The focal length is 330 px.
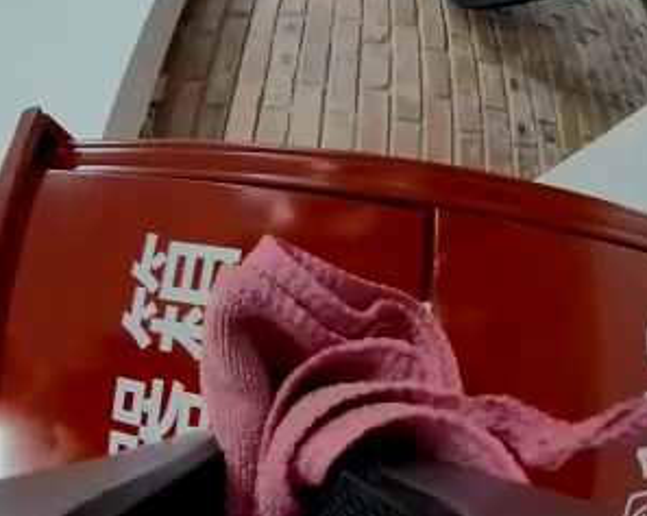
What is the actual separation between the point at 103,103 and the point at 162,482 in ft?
1.729

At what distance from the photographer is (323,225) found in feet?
0.424

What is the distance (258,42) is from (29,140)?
591 millimetres

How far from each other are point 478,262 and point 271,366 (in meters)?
0.093

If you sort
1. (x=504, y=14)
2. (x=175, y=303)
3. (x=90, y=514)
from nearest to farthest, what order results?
(x=90, y=514)
(x=175, y=303)
(x=504, y=14)

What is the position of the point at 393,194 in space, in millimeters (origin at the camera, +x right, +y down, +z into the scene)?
(29, -26, 135)

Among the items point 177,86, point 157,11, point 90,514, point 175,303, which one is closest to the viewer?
point 90,514

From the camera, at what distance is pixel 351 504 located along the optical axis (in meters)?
0.073

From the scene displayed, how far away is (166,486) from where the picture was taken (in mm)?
60

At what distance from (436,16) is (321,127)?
38.9 centimetres

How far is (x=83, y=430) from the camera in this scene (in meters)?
0.102

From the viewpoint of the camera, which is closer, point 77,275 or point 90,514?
point 90,514

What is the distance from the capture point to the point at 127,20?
424 millimetres

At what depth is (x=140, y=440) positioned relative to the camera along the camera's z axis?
4.12 inches

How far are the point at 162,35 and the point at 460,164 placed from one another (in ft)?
1.917

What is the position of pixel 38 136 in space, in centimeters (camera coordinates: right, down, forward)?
(-14.1, -6.4, 12.3)

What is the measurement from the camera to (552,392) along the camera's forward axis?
12.4 centimetres

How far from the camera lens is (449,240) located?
0.133 meters

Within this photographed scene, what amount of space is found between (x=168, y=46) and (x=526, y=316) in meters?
0.750

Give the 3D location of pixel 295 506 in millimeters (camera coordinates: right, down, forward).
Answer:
(-6, 70, 79)

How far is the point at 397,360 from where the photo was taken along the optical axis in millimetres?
100

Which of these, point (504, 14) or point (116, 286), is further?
point (504, 14)

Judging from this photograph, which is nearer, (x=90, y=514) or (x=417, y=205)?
(x=90, y=514)
